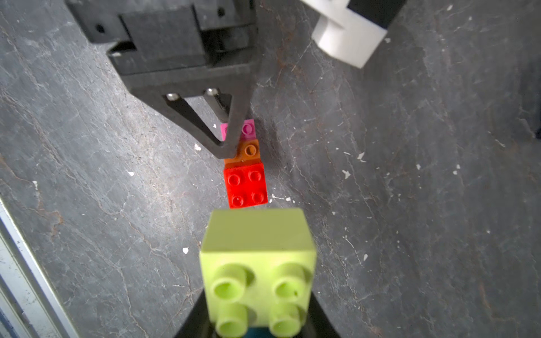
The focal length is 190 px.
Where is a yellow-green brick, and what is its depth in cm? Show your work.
Position in the image: (258, 248)
Edge pixels: (202, 274), (313, 272)
Apparent size = sqrt((313 - 202)^2 + (274 - 272)^2) = 111 px
True size: about 3.6 cm
Distance = focal length * true size / apparent size = 190 * 3.6 / 111 = 6.2 cm
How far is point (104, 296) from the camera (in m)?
0.222
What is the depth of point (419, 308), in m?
0.276
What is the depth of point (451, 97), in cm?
21.1
